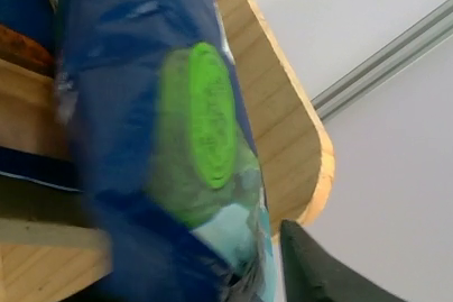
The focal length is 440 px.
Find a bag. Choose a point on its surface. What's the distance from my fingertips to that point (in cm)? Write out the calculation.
Where the fingertips would meet: pixel (238, 233), depth ≈ 14.9 cm
Bag: pixel (150, 106), depth ≈ 7.8 cm
Forward = object depth - fingertip depth = 7.8 - 14.9 = -7.1 cm
Right of the fingertips ≈ -1.5 cm
Down from the fingertips ≈ -3.2 cm
Distance = sqrt(forward^2 + right^2 + down^2) = sqrt((-7.1)^2 + (-1.5)^2 + (-3.2)^2) = 7.9 cm
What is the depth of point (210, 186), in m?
0.078
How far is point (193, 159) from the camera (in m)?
0.078
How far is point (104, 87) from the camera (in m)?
0.081
